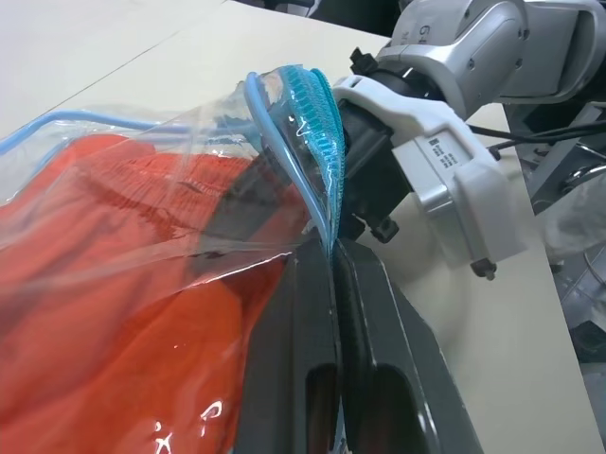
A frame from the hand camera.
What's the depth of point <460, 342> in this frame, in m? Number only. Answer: 0.208
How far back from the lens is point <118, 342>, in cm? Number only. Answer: 14.4
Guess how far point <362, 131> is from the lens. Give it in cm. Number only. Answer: 15.3
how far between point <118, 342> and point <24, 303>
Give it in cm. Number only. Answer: 4.3
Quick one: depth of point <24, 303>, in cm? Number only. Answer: 14.8
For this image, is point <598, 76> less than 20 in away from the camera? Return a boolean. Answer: True
